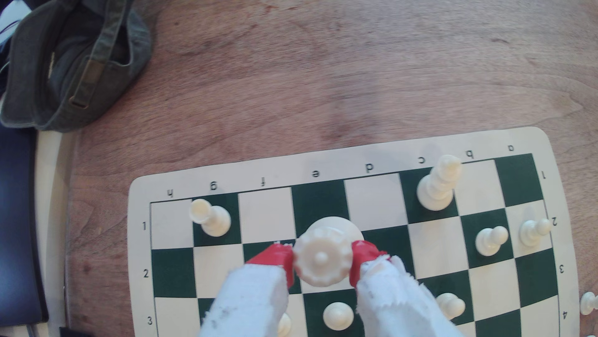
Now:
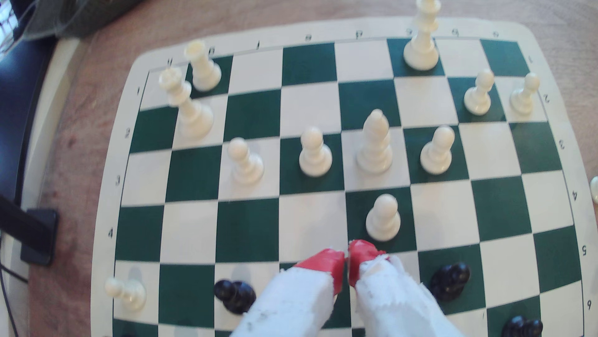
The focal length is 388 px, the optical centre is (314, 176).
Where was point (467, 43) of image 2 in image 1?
[482, 166]
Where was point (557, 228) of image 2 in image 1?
out of view
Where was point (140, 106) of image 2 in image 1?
[152, 244]
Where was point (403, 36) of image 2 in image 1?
[416, 168]
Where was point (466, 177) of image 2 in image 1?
[468, 322]
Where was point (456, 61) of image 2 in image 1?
[470, 193]
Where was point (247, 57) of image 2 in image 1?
[253, 194]
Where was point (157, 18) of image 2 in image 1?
[144, 125]
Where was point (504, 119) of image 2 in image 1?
[511, 255]
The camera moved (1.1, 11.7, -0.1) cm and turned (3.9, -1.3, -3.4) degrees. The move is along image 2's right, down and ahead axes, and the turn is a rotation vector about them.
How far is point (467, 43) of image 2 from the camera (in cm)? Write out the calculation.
In image 1: (482, 166)
Lens distortion: too large to triangulate
Estimated depth ≈ 25.1 cm
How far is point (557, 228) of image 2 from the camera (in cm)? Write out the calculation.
In image 1: out of view, so can't triangulate
Estimated depth ≈ 19.0 cm
